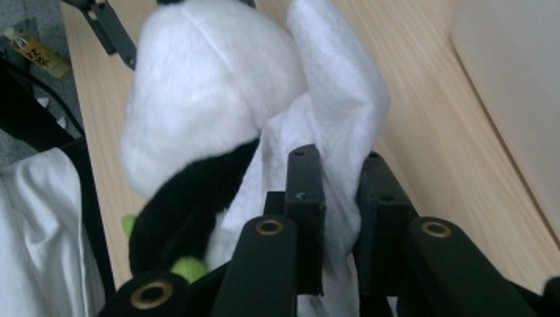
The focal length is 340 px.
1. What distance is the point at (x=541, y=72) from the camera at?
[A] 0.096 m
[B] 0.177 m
B
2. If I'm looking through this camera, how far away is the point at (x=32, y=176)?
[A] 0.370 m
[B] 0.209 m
A
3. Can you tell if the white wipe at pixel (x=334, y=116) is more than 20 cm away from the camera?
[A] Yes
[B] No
B
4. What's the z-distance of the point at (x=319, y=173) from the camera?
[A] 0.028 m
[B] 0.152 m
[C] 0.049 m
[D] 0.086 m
D
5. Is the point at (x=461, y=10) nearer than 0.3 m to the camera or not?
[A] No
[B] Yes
B
